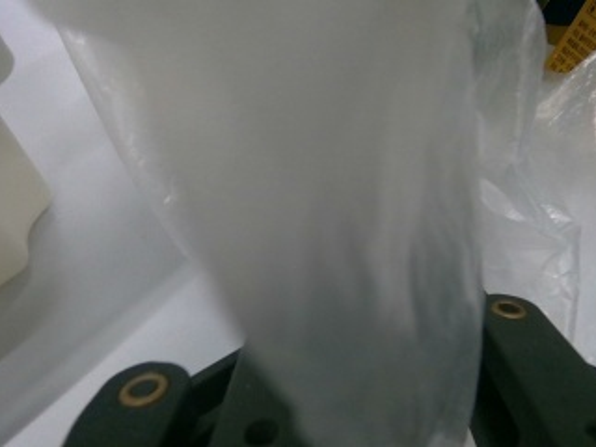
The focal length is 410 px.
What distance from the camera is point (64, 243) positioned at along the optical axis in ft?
0.394

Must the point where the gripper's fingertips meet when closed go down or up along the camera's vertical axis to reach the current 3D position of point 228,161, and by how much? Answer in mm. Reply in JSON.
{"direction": "up", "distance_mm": 19}

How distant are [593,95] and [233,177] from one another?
4.61 inches

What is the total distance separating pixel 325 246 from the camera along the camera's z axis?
93 millimetres

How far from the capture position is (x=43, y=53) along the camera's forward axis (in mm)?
169

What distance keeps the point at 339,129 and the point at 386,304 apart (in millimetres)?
60

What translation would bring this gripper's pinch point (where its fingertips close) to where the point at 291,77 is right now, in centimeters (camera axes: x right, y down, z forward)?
(-2.2, -4.9, 2.2)

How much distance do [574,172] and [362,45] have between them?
81 mm

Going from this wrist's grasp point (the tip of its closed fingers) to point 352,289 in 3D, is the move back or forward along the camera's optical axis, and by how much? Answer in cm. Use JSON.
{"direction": "back", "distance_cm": 2.4}

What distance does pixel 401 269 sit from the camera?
87 millimetres

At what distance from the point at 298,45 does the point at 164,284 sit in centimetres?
8.9

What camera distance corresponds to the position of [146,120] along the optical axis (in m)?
0.121

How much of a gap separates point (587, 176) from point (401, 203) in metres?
0.059

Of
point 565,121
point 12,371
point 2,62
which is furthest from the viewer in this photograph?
point 565,121

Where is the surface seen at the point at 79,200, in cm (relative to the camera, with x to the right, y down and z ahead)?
(-6.6, -0.7, 12.8)

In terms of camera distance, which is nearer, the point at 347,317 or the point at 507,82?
the point at 347,317

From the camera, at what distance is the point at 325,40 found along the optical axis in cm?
14.0

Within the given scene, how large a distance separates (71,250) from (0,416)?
0.042 meters

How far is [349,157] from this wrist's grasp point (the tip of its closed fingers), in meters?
0.022

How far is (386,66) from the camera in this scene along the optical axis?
13.7 cm

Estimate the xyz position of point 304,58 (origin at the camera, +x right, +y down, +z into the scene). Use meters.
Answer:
(0.002, -0.055, 0.136)

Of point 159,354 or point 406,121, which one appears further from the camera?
point 406,121

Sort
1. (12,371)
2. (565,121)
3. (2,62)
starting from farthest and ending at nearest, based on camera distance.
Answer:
(565,121), (12,371), (2,62)

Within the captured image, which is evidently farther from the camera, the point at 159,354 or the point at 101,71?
the point at 101,71

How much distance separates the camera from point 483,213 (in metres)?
0.098

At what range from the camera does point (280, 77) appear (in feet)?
0.430

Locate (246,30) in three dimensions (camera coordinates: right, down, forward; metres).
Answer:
(-0.017, -0.064, 0.136)
